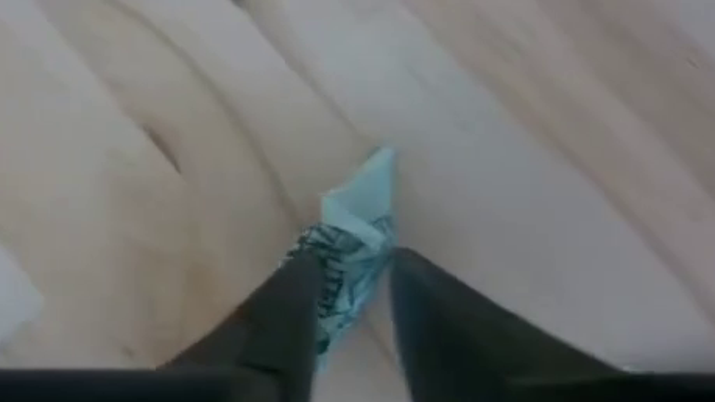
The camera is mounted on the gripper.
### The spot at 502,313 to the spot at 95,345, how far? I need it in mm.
92 mm

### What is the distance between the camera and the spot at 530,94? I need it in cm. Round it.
12 cm

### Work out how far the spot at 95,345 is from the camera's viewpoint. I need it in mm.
114 mm

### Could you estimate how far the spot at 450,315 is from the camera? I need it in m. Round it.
0.08 m

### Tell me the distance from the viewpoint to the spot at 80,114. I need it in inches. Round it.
4 in

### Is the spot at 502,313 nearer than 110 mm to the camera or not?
Yep

